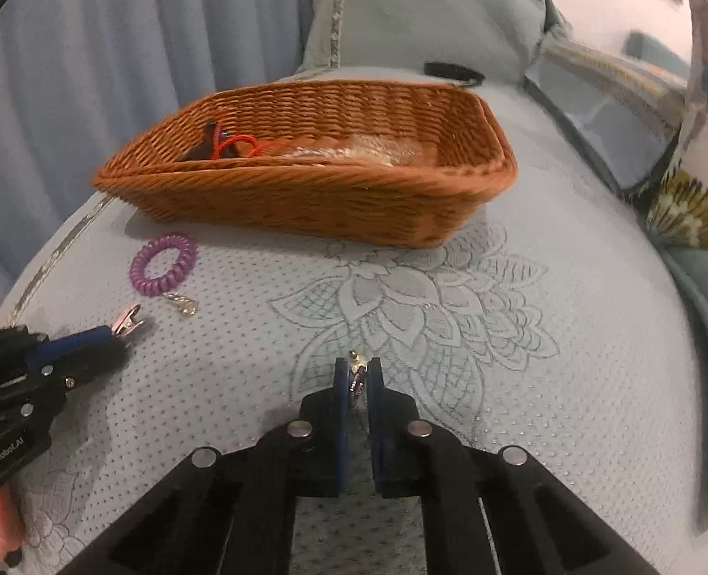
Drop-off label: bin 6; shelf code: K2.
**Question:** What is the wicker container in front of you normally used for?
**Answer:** It is normally used for holding and storing small items.

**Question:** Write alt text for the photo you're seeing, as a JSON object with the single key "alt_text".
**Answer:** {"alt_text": "Black robot grippers over a pale quilted surface with a stitched flower, near a woven basket and a purple coiled band."}

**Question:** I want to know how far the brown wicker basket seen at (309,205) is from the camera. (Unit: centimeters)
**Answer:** It's 15.5 cm away.

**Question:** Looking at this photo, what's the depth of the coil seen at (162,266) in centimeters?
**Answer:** The coil seen at (162,266) sits about 18.1 cm away.

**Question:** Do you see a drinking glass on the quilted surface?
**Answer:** No, there isn't a drinking glass on the quilted surface.

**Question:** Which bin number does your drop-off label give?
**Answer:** The label gives bin 6.

